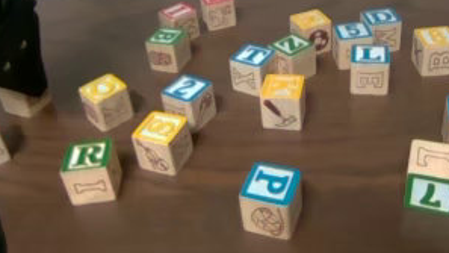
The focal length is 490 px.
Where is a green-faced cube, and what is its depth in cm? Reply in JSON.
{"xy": [91, 173], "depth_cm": 31.5}
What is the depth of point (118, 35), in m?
0.532
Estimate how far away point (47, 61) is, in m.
0.497
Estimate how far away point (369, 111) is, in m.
0.384
